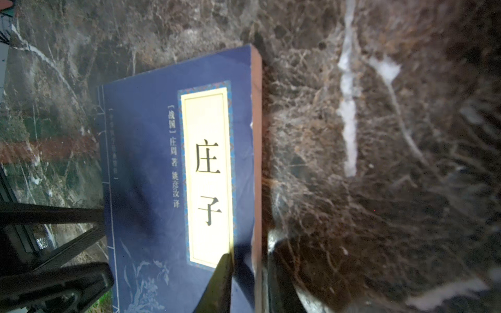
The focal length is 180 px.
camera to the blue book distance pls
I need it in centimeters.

9.8

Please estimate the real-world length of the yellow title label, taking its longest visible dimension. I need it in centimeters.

8.9

